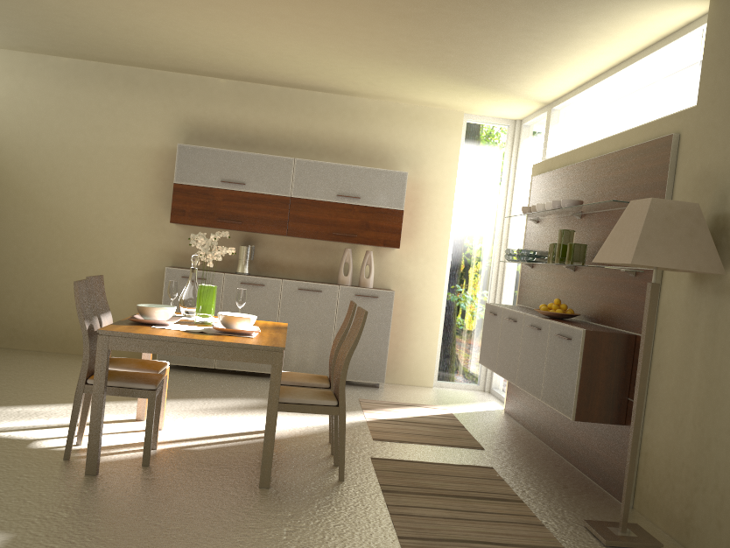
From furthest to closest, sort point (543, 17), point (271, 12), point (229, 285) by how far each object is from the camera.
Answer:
point (229, 285) → point (271, 12) → point (543, 17)

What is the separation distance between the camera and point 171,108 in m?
8.07

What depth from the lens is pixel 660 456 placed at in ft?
14.3

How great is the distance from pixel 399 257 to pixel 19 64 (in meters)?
4.30

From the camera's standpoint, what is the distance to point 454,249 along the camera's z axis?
849cm

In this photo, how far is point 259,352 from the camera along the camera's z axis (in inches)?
167

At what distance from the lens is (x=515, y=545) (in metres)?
3.76

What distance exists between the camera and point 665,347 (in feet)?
14.6

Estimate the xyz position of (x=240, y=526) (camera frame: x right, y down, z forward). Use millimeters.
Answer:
(-589, 1194, 3652)

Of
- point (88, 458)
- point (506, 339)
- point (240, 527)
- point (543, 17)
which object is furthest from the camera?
point (506, 339)

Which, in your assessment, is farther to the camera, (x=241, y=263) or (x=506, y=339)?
(x=241, y=263)

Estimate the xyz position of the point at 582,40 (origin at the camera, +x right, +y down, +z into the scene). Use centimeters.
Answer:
(152, -163, 542)

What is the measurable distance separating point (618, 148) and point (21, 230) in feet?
19.2

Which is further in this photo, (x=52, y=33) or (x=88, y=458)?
(x=52, y=33)

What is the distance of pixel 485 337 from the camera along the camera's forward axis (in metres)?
7.04

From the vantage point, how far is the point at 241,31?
6.24 metres

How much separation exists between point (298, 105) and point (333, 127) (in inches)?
16.4

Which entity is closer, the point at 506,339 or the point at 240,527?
the point at 240,527

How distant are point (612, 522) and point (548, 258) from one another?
2297 millimetres

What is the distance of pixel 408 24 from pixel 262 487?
3317 millimetres

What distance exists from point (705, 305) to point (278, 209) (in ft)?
15.4

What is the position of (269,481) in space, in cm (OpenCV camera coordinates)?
(-53, 115, 427)

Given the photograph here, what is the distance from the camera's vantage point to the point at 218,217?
25.6ft
